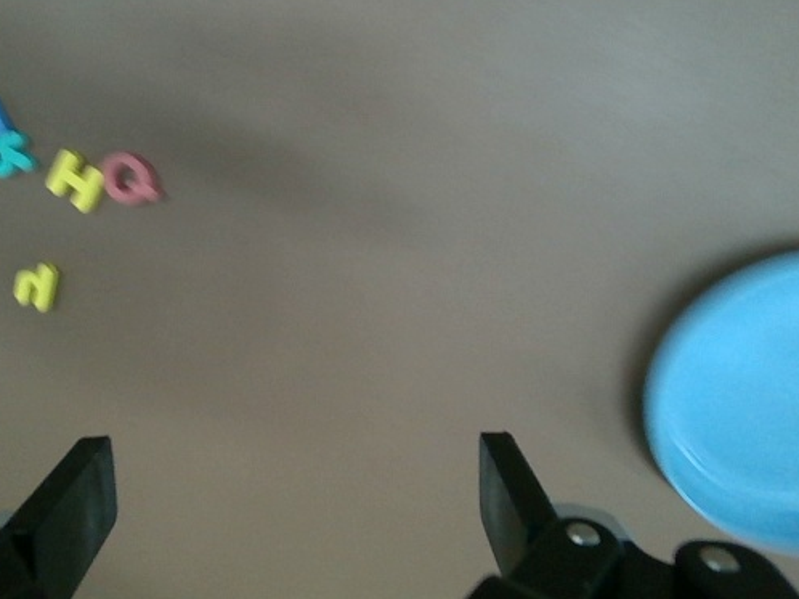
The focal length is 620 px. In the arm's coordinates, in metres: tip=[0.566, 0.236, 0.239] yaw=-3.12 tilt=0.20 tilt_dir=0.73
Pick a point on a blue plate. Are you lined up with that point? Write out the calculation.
Blue plate: pixel (746, 386)
Going straight down, the gripper lands at: (376, 216)
Gap right in the image ≈ 0.234 m
Gap up in the image ≈ -0.105 m
Image right, in the arm's axes = (cos(yaw), sin(yaw)) = (cos(-3.12), sin(-3.12)) = (-1.000, -0.022)
Image up, in the arm's axes = (-sin(yaw), cos(yaw)) = (0.022, -1.000)
Move = gap right * image right + gap up * image up = 0.234 * (-1.000, -0.022) + (-0.105) * (0.022, -1.000) = (-0.236, 0.100) m
New position = tip + move = (0.566, 0.236) + (-0.236, 0.100) = (0.330, 0.336) m
Distance to move = sqrt((-0.236)^2 + 0.100^2) = 0.256 m
Lined up (within 0.02 m)? 0.256 >= 0.02, so no
